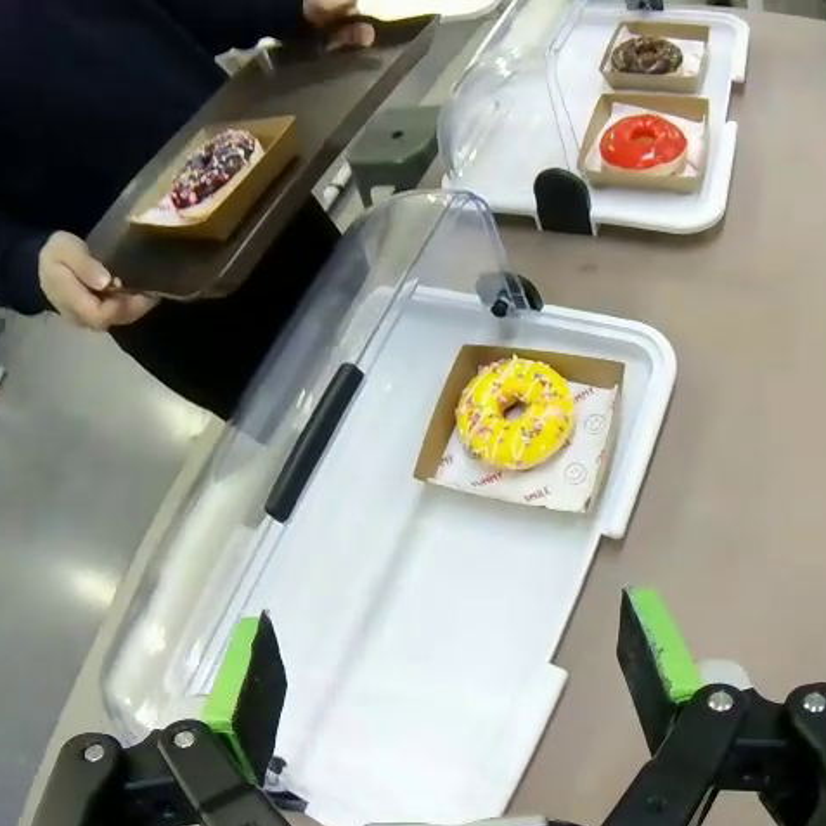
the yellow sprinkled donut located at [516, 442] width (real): 91 millimeters.
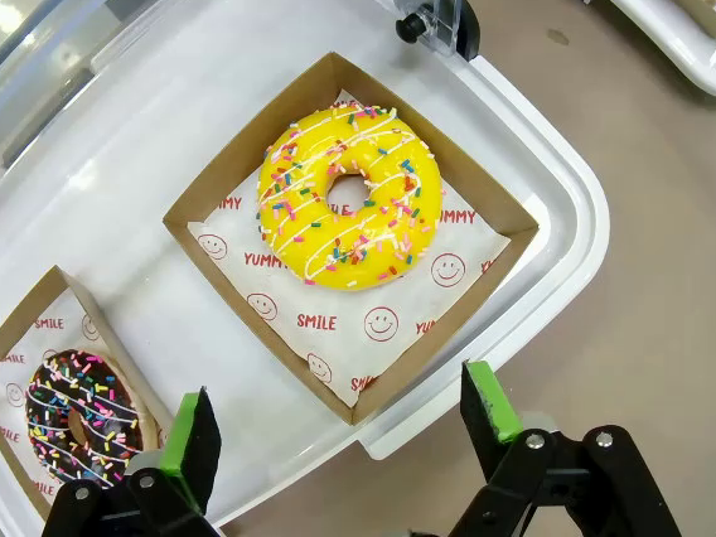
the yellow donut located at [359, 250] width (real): 88 millimeters.
